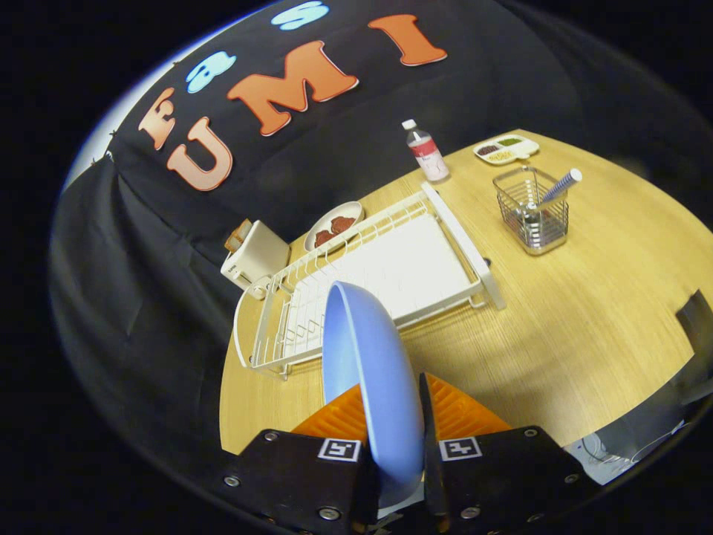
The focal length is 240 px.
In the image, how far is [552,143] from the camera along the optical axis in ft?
1.304

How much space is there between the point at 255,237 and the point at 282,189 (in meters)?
0.272

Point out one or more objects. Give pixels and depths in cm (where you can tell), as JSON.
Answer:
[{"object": "rack", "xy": [392, 279], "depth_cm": 40.7}, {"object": "wire basket", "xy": [533, 215]}, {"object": "toaster", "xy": [254, 255], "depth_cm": 58.0}, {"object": "small snack tray", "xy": [507, 149], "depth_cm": 45.5}, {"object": "wood table", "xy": [584, 335], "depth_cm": 16.3}]

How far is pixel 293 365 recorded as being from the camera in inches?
16.33

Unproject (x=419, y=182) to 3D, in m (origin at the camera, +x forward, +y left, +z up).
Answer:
(0.610, -0.162, 0.268)

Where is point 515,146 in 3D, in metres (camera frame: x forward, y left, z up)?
(0.445, -0.382, 0.364)

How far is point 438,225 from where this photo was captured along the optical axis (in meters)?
0.431

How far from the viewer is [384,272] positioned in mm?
429

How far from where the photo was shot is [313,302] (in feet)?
1.618

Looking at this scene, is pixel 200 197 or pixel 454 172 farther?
pixel 200 197

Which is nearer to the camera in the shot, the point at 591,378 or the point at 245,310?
the point at 591,378

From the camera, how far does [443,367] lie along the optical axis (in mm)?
252

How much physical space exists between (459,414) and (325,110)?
794 mm

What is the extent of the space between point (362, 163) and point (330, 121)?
19.2cm

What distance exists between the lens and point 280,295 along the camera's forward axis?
0.600m

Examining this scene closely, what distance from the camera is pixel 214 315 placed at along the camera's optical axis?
2.918ft

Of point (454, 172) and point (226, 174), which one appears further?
point (226, 174)

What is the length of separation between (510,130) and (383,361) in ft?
2.840
